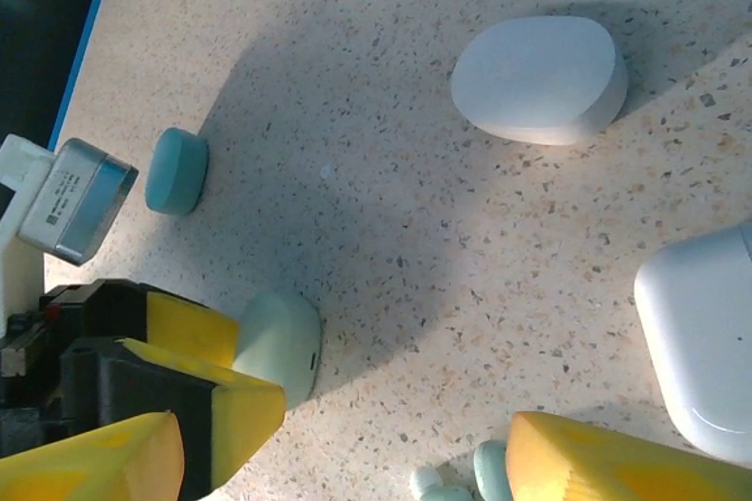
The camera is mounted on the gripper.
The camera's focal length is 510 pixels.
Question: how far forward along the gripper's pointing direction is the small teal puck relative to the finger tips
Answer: 25.4 centimetres

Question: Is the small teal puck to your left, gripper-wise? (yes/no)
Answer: yes

